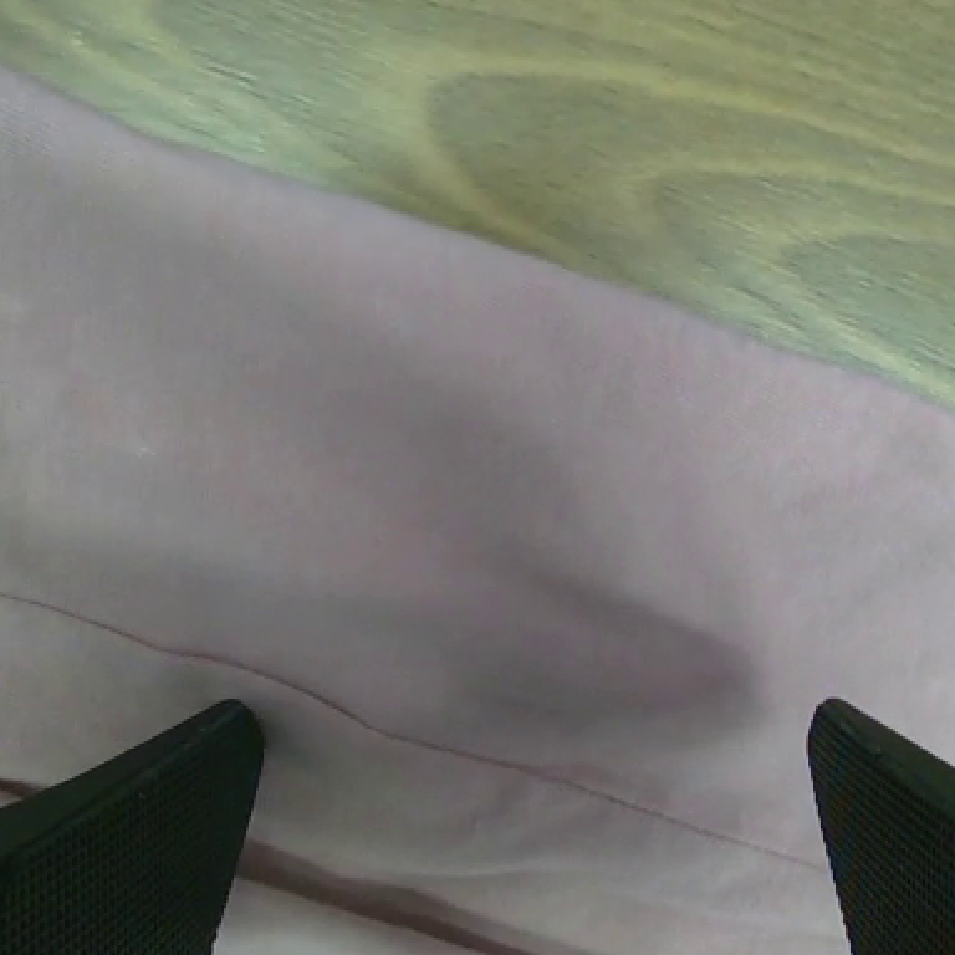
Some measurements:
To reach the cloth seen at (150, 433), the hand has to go left.
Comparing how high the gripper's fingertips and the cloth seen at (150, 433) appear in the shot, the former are lower.
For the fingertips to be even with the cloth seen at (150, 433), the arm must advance 0.025 m.
